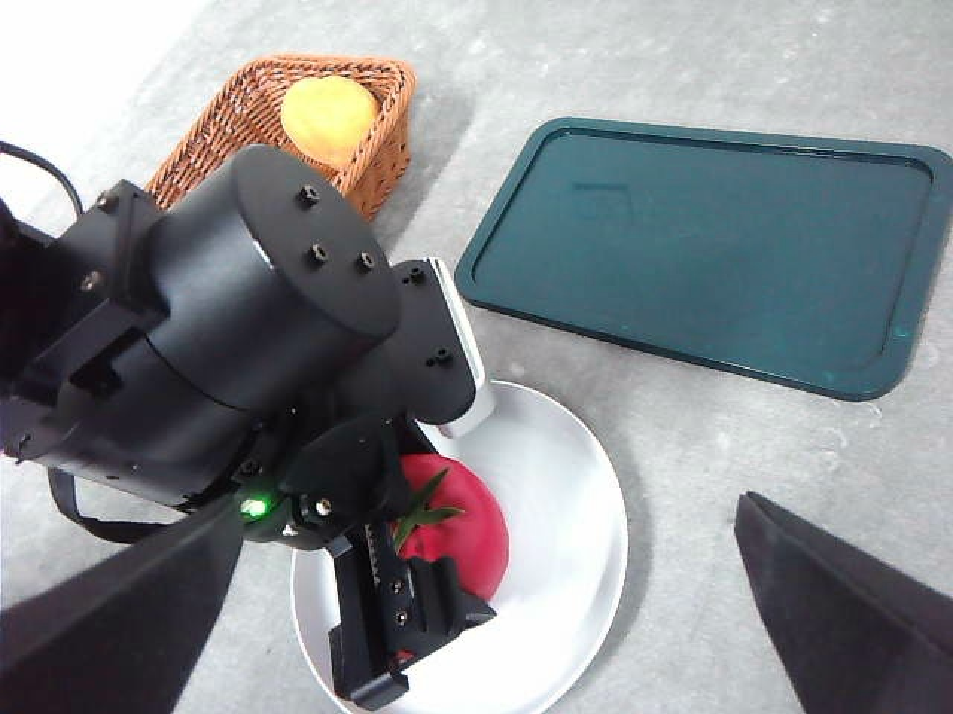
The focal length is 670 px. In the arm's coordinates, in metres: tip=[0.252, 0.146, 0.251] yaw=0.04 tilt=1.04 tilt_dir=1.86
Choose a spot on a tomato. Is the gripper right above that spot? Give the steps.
Tomato: at (471, 536)
Where the gripper would land: (685, 702)
Gap right in the image ~ -0.069 m
Gap up in the image ~ 0.057 m
Image right, in the arm's axes = (cos(yaw), sin(yaw)) = (cos(0.04), sin(0.04)) = (0.999, 0.040)
Image up, in the arm's axes = (-sin(yaw), cos(yaw)) = (-0.040, 0.999)
Move = gap right * image right + gap up * image up = -0.069 * (0.999, 0.040) + 0.057 * (-0.040, 0.999) = (-0.071, 0.054) m
Target = tip + move = (0.252, 0.146) + (-0.071, 0.054) = (0.181, 0.200) m
Length of the move = sqrt((-0.071)**2 + 0.054**2) = 0.089 m
Lined up (within 0.02 m)? 0.089 >= 0.02, so no
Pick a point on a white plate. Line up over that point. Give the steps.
White plate: at (547, 472)
Where the gripper would land: (685, 702)
Gap right in the image ~ -0.052 m
Gap up in the image ~ 0.110 m
Image right, in the arm's axes = (cos(yaw), sin(yaw)) = (cos(0.04), sin(0.04)) = (0.999, 0.040)
Image up, in the arm's axes = (-sin(yaw), cos(yaw)) = (-0.040, 0.999)
Move = gap right * image right + gap up * image up = -0.052 * (0.999, 0.040) + 0.110 * (-0.040, 0.999) = (-0.056, 0.108) m
Target = tip + move = (0.252, 0.146) + (-0.056, 0.108) = (0.196, 0.254) m
Length of the move = sqrt((-0.056)**2 + 0.108**2) = 0.122 m
Lined up already (within 0.02 m)? 0.122 >= 0.02, so no
